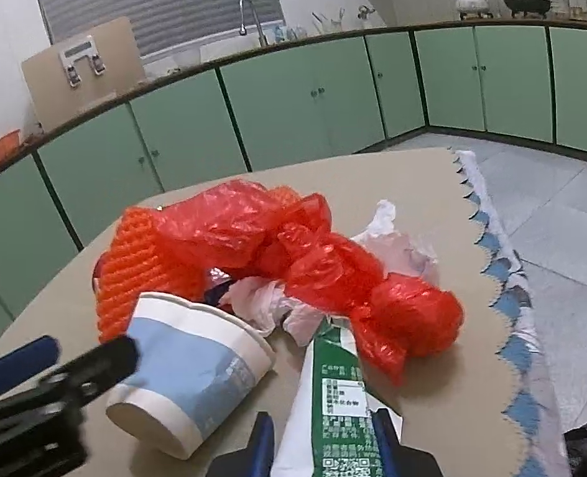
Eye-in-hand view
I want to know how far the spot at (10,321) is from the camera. I'd estimate 1330 millimetres.
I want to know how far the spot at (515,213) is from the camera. I'd estimate 1286 millimetres.
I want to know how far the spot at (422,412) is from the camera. I'd estimate 156 millimetres.
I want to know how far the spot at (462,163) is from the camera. I'd estimate 405 millimetres.
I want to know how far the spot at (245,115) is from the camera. I'd estimate 1779 millimetres.
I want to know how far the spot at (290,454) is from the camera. I'd estimate 89 millimetres.
